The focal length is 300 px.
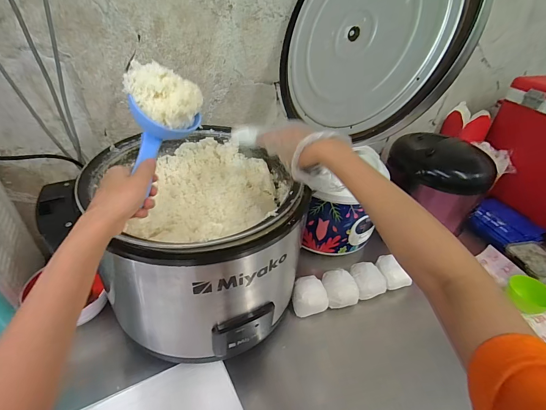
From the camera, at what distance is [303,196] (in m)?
0.483

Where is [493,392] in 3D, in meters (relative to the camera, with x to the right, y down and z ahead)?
(0.146, 0.124, 0.197)

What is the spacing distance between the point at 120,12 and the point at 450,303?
656 mm

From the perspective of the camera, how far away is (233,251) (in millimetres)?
420

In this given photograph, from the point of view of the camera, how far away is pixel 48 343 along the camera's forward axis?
0.232m

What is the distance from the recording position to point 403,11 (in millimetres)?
429

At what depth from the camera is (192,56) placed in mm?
603

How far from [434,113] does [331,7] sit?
0.655 metres

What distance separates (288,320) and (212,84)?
20.82 inches

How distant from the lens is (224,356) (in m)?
0.546

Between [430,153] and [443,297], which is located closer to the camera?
[443,297]

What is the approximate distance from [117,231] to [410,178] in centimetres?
68.4

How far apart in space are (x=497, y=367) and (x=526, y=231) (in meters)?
0.841

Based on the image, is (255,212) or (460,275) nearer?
(460,275)

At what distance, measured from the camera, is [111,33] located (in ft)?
1.752

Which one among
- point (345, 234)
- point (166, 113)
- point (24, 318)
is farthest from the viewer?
point (345, 234)

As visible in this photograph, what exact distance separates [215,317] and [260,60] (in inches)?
21.34

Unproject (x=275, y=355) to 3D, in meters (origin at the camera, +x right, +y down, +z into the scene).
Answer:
(0.005, 0.291, 0.575)

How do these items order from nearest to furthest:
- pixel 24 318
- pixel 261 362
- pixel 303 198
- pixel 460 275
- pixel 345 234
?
pixel 24 318
pixel 460 275
pixel 303 198
pixel 261 362
pixel 345 234

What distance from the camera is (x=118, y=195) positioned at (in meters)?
0.305

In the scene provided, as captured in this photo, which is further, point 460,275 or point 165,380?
point 165,380

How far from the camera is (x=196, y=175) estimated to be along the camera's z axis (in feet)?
1.992

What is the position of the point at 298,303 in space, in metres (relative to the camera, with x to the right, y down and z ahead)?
(0.055, 0.208, 0.630)
